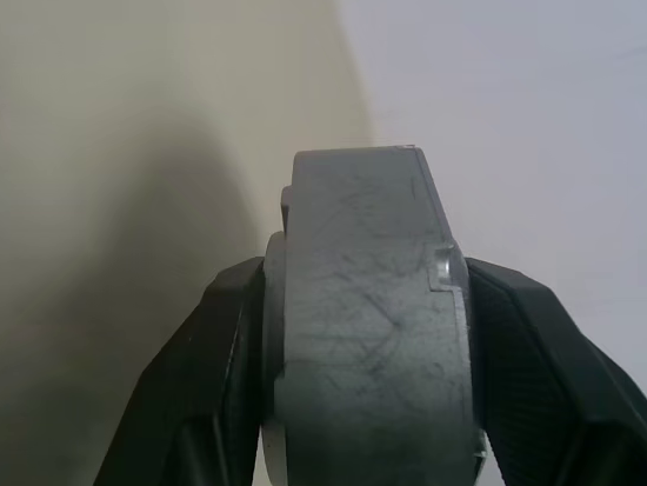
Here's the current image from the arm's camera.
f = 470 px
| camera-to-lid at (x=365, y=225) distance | 8.2 centimeters |
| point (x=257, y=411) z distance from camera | 7.6 centimeters |
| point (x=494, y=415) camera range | 7.6 centimeters |
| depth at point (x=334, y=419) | 6.9 centimeters |
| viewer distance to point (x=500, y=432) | 7.5 centimeters |
